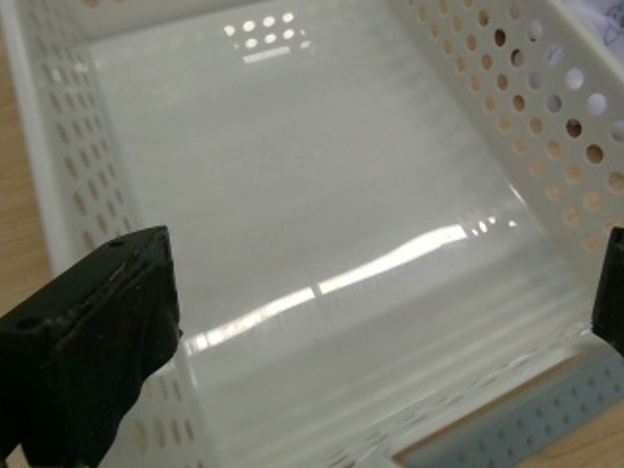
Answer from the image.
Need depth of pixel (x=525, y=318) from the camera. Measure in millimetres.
195 millimetres
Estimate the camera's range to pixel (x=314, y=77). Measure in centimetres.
25.2 centimetres
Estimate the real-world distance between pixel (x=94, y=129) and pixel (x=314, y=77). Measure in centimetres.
12.2 centimetres
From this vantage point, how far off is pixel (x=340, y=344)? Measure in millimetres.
190 millimetres
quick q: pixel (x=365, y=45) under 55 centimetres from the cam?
Yes
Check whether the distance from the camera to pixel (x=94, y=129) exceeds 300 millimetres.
No
